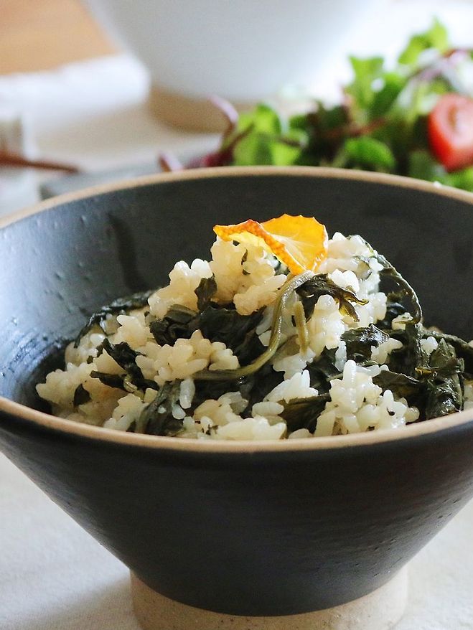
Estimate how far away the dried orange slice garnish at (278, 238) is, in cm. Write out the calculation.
Endpoints: (215, 233), (328, 239)
True size ≈ 3.0 cm
Apparent size = sqrt((328 - 215)^2 + (239 - 233)^2) = 113 px
Focal length ≈ 2010 px
Distance = focal length * true size / apparent size = 2010 * 3.0 / 113 = 53.4 cm
